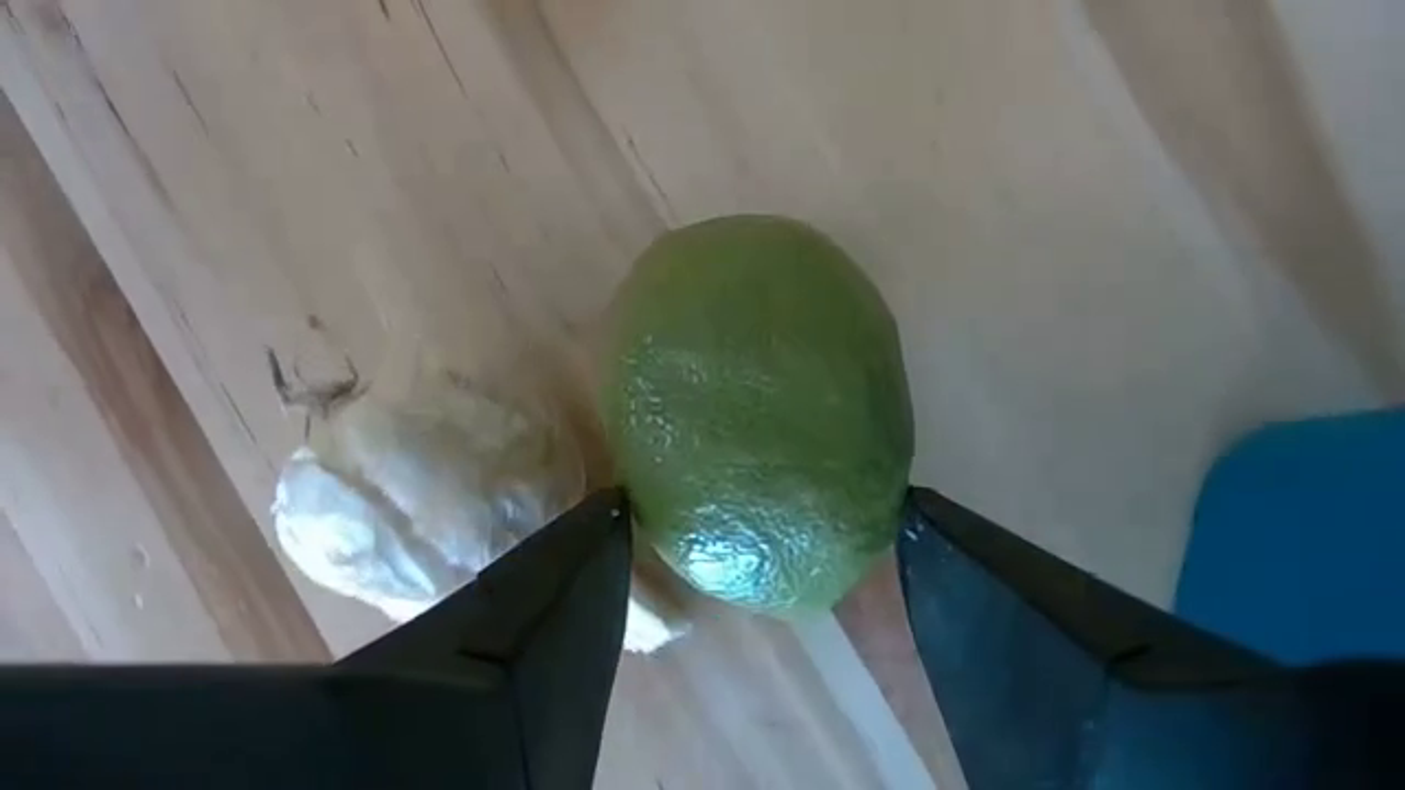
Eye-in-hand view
the green fruit at (758, 407) aperture needed ... 1.6 inches
the green fruit at (758, 407) depth ... 3.7 inches
